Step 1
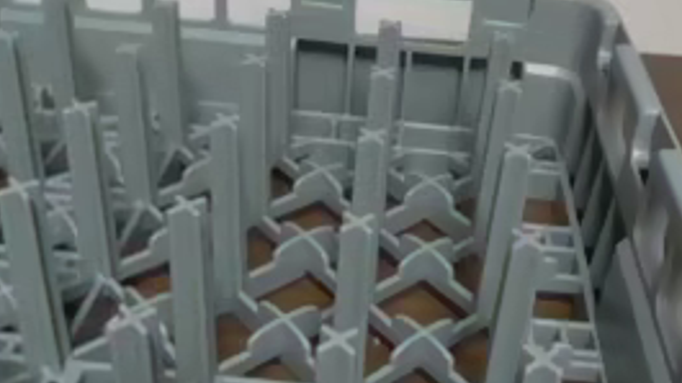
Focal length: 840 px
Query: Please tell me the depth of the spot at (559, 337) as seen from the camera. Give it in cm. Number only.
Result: 33.2
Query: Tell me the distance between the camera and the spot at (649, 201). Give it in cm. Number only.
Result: 30.1
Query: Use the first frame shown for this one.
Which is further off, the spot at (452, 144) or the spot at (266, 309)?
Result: spot at (452, 144)
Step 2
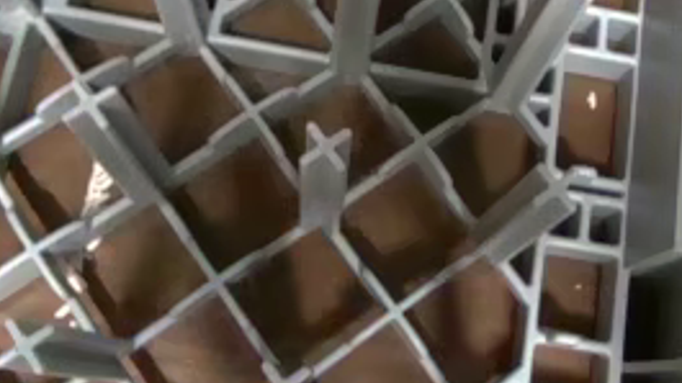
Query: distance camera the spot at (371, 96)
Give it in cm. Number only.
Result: 27.6
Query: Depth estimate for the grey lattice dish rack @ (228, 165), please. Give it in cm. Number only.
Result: 28.1
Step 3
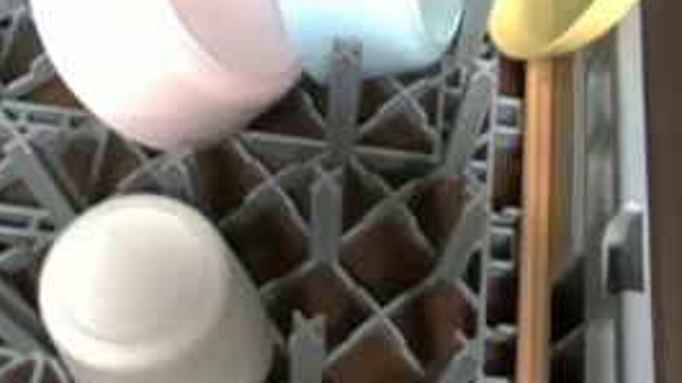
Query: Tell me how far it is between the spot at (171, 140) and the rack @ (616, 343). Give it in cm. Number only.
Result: 18.6
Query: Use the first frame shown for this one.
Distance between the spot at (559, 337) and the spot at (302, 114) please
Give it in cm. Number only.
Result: 20.9
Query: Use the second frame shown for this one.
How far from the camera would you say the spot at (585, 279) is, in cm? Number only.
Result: 27.3
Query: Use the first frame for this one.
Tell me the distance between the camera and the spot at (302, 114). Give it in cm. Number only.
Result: 47.8
